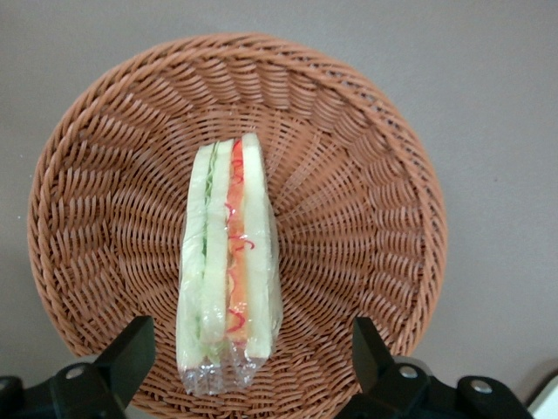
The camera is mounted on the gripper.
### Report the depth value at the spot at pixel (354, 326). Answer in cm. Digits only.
14.1

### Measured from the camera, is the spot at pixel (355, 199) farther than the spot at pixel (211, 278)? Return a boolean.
true

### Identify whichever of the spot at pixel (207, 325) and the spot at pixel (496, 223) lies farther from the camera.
spot at pixel (496, 223)

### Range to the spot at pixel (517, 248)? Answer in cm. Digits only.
29.0

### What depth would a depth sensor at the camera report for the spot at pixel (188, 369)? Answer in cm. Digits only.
16.6

